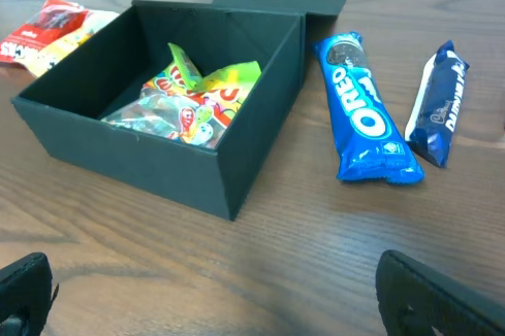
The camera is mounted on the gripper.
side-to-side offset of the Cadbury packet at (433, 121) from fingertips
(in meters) Right 0.175m.
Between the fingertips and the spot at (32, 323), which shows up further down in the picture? The spot at (32, 323).
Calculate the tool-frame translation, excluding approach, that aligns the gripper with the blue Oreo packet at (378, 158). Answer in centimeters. Right 12.1cm, down 3.0cm.
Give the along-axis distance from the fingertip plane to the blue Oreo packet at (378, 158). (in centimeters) ~14.7cm.
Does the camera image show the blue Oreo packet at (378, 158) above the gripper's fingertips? Yes.
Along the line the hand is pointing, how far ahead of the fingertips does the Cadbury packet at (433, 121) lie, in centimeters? ~17.8cm.
